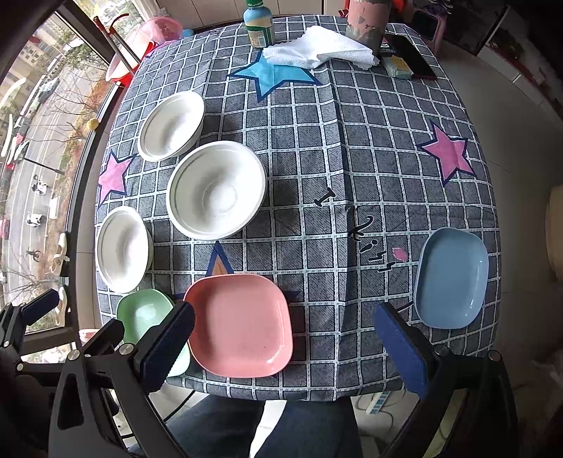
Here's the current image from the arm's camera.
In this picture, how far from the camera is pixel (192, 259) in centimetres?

Roughly 29 cm.

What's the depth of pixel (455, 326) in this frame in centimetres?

Roughly 25 cm.

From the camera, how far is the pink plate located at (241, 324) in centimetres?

Roughly 28 cm.

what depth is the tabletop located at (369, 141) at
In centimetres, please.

Roughly 28 cm.

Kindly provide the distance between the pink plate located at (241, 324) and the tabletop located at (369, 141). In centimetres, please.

Roughly 32 cm.

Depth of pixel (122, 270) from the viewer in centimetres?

Roughly 27 cm.

